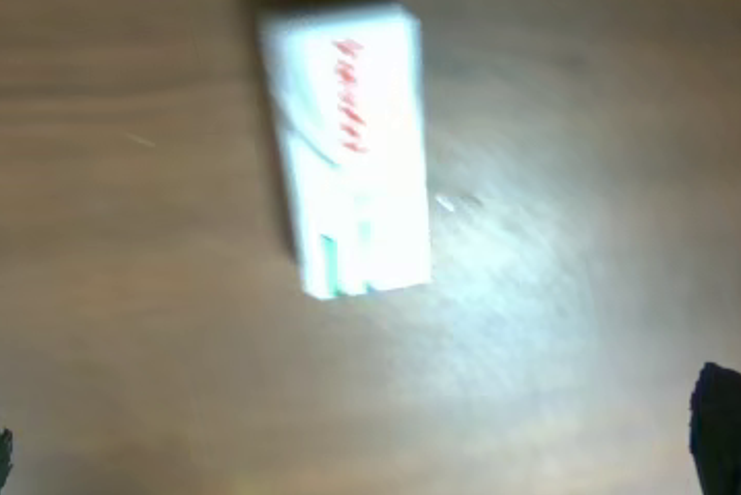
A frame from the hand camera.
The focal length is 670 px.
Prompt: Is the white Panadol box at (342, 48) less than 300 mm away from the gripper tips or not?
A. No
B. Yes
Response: B

